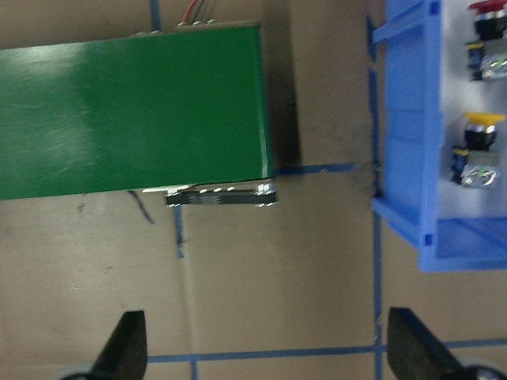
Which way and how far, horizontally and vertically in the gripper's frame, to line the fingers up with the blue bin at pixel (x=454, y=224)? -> 0.230 metres to the right and 0.028 metres down
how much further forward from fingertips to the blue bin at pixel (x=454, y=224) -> 0.280 metres
